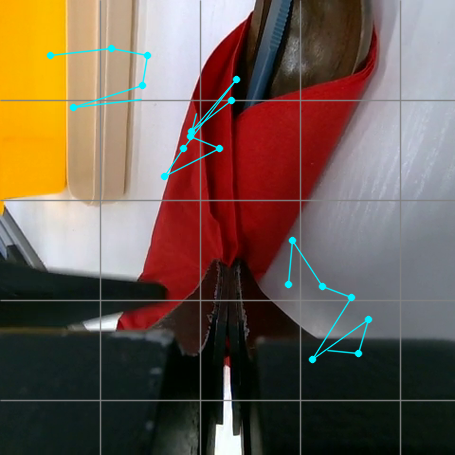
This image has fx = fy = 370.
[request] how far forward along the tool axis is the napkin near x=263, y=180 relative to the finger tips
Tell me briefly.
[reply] 0.013 m in the pointing direction.
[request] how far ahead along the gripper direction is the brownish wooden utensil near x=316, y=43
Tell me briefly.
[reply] Still 0.034 m.
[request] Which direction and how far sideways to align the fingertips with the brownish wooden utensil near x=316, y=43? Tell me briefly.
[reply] Something like 0.027 m to the right.
